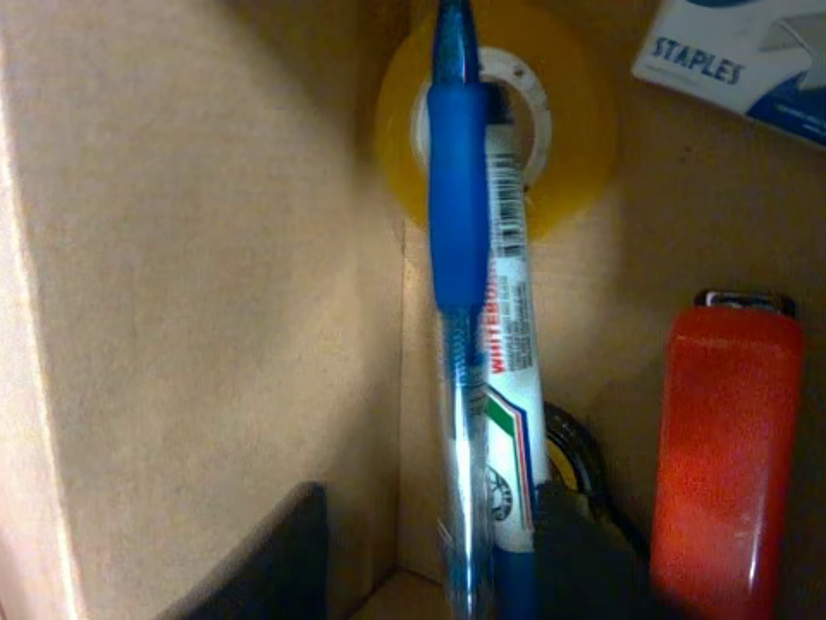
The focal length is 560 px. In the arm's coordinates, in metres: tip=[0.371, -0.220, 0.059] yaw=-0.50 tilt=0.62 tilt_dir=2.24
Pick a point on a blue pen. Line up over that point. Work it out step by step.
Blue pen: pixel (458, 221)
Where the gripper would land: (502, 450)
Gap right in the image ≈ -0.011 m
Gap up in the image ≈ 0.047 m
Image right, in the arm's axes = (cos(yaw), sin(yaw)) = (cos(-0.50), sin(-0.50)) = (0.878, -0.479)
Image up, in the arm's axes = (-sin(yaw), cos(yaw)) = (0.479, 0.878)
Move = gap right × image right + gap up × image up = -0.011 × (0.878, -0.479) + 0.047 × (0.479, 0.878) = (0.013, 0.047) m
Goal = tip + move = (0.371, -0.220) + (0.013, 0.047) = (0.384, -0.173) m
Distance to move = √(0.013² + 0.047²) = 0.049 m
Lined up before moving (within 0.02 m)? 0.049 ≥ 0.02, so no
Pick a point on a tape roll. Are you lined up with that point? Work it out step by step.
Tape roll: pixel (534, 59)
Where the gripper would land: (502, 450)
Gap right in the image ≈ -0.006 m (as if seen from straight overhead; perspective puts the point's pixel right of the landing spot)
Gap up in the image ≈ 0.080 m
Image right, in the arm's axes = (cos(yaw), sin(yaw)) = (cos(-0.50), sin(-0.50)) = (0.878, -0.479)
Image up, in the arm's axes = (-sin(yaw), cos(yaw)) = (0.479, 0.878)
Move = gap right × image right + gap up × image up = -0.006 × (0.878, -0.479) + 0.080 × (0.479, 0.878) = (0.033, 0.073) m
Goal = tip + move = (0.371, -0.220) + (0.033, 0.073) = (0.404, -0.147) m
Distance to move = √(0.033² + 0.073²) = 0.080 m
Lined up (within 0.02 m)? 0.080 ≥ 0.02, so no
